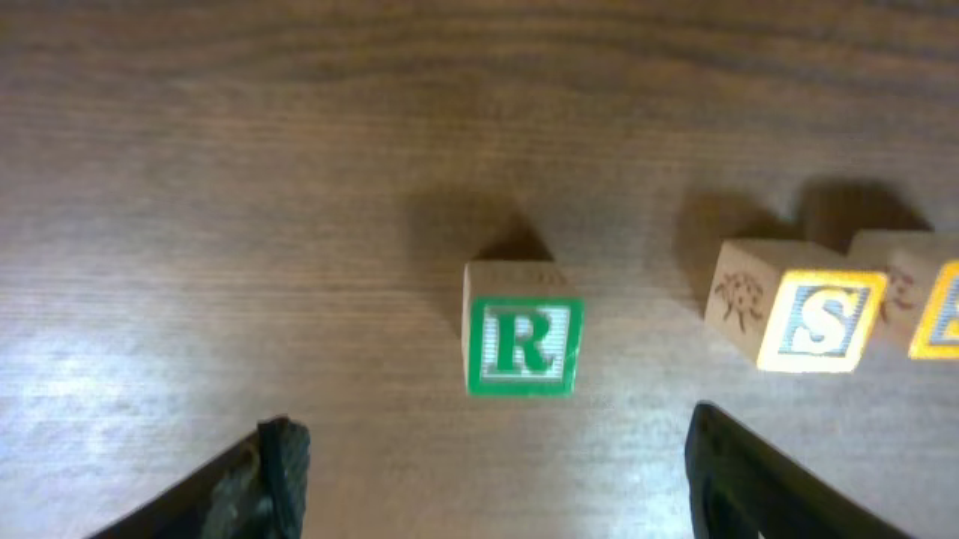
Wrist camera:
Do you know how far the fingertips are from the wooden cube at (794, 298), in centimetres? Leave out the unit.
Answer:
10
